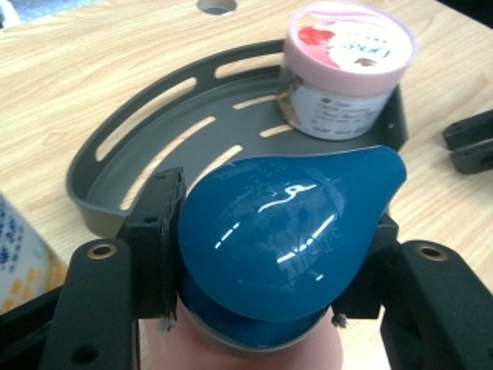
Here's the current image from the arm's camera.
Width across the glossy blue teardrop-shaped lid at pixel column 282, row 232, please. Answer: 0.045m.
